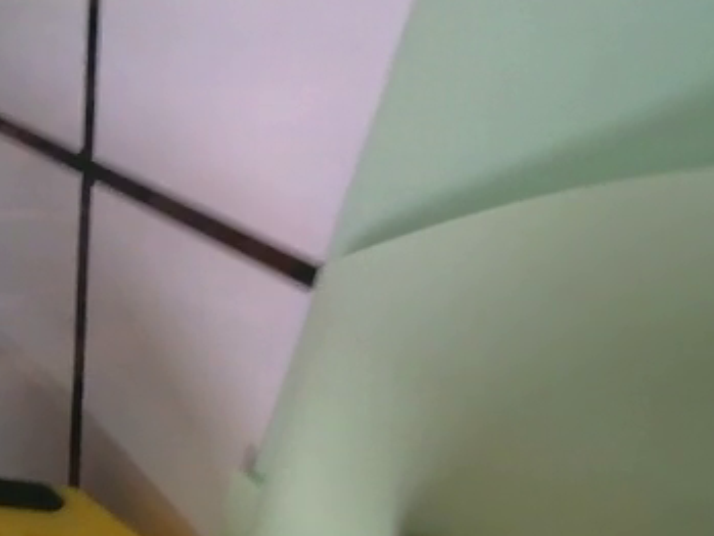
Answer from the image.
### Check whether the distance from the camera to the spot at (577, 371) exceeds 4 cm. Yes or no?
Yes

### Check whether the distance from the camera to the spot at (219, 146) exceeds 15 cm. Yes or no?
No

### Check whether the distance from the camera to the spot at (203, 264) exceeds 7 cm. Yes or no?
Yes

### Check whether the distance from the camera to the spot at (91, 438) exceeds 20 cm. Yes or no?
No

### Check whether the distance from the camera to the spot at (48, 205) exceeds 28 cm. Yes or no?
No

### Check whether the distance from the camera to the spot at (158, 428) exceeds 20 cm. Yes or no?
No

